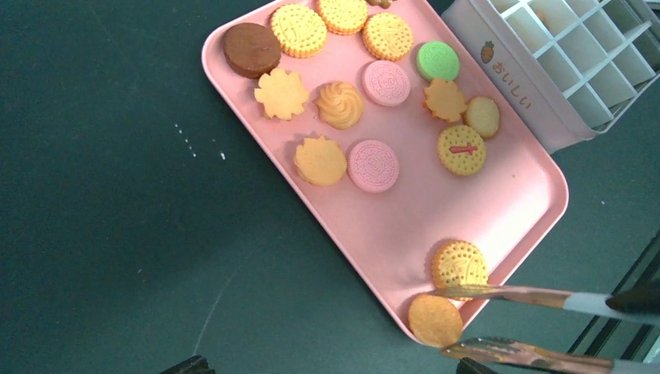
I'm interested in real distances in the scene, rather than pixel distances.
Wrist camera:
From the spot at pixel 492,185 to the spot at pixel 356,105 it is 146 millimeters.
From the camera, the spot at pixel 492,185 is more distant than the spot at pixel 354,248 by 47 millimeters.
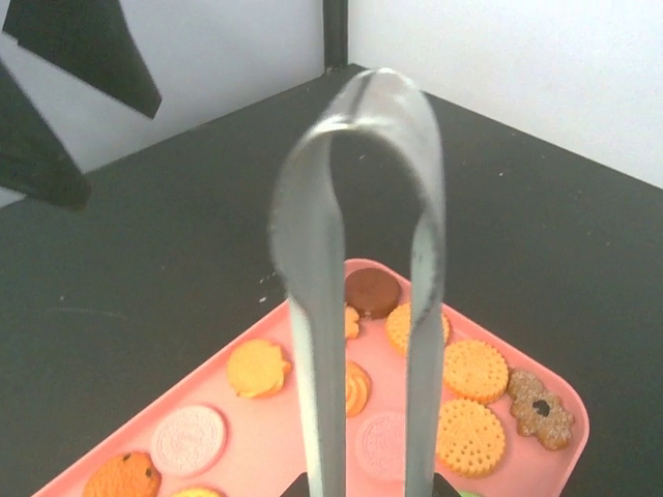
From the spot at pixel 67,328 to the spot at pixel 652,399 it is 428 millimeters.
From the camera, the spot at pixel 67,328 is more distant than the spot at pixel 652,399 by 62 millimeters.
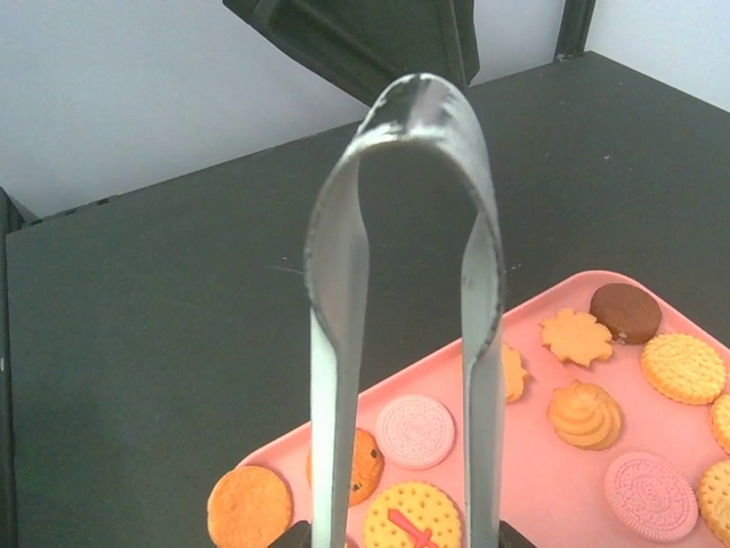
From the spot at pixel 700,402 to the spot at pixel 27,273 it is 480 millimeters.
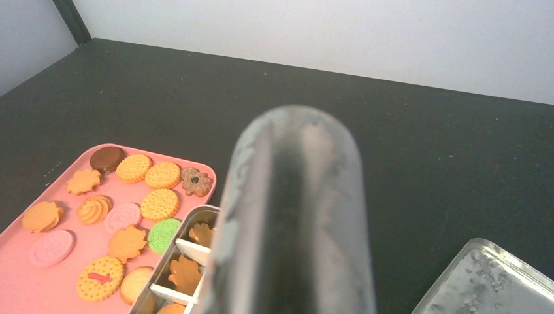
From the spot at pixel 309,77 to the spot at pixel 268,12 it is 150 millimeters.
